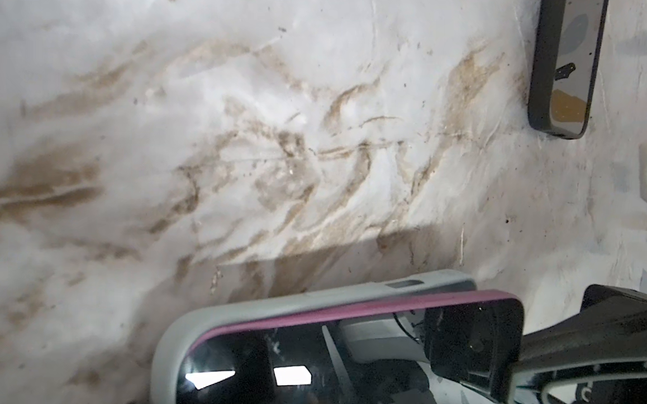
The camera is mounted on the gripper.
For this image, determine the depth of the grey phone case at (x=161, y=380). 8.4 cm.
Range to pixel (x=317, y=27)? 12.3 cm.
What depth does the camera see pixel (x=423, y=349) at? 15.4 cm.
